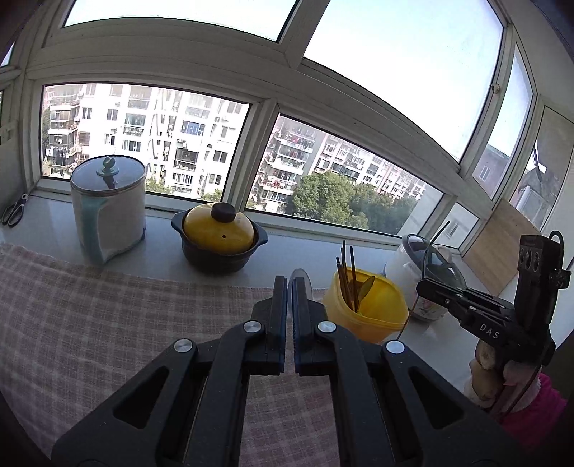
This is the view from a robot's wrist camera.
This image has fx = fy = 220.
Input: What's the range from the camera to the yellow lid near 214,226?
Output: Looks like 39.2 centimetres.
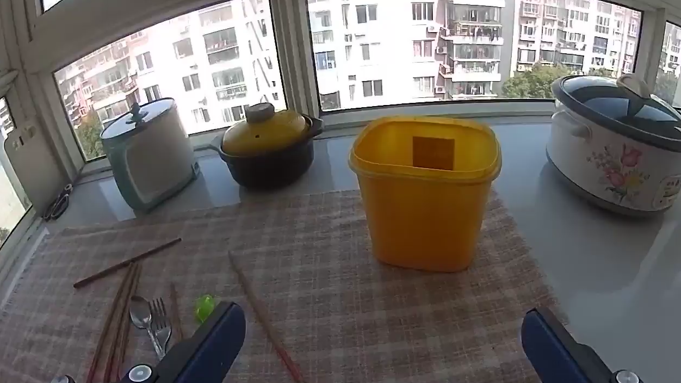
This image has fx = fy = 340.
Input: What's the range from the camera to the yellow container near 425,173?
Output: Looks like 28.1 centimetres.
